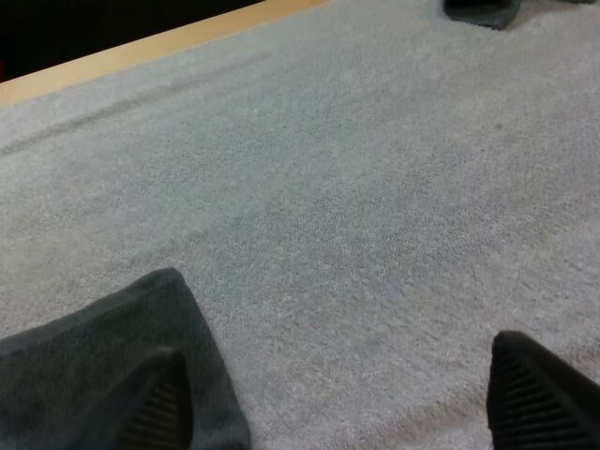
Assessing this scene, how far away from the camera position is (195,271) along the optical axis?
351 millimetres

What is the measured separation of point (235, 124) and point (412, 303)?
8.41 inches

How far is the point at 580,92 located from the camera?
43.4 cm

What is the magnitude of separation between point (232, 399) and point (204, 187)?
0.160 meters

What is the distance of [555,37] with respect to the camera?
495 mm

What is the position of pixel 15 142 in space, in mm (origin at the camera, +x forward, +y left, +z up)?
(456, 235, 74)

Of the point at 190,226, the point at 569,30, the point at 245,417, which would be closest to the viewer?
the point at 245,417

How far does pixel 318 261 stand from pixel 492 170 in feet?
0.449

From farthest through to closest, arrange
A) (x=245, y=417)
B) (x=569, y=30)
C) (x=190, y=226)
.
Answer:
(x=569, y=30)
(x=190, y=226)
(x=245, y=417)

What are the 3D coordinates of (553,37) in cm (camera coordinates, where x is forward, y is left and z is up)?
(49.5, -20.7, 17.1)

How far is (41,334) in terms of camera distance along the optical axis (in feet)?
1.082

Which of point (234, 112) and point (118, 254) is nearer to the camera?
point (118, 254)

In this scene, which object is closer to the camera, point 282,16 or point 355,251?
point 355,251

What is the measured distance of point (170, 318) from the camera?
0.330 meters

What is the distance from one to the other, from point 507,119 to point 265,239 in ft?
0.664

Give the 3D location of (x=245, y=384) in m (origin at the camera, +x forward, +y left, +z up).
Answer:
(0.299, 0.035, -0.078)

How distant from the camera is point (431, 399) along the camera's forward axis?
28.4cm

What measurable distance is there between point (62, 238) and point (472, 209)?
0.265 meters

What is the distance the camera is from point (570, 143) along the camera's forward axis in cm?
39.5

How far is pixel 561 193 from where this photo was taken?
362mm

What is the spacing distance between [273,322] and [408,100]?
0.738ft

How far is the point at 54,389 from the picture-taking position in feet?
1.005

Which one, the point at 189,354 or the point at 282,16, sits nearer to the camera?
the point at 189,354
